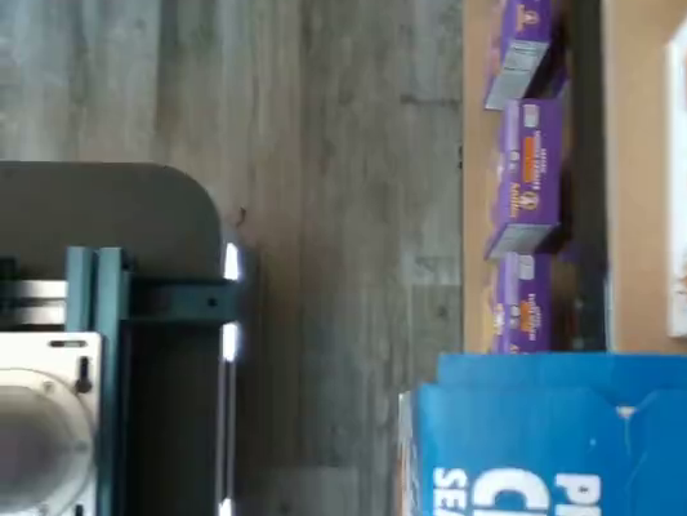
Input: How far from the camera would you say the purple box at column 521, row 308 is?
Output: 31.7 inches
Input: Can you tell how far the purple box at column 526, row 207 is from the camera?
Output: 32.3 inches
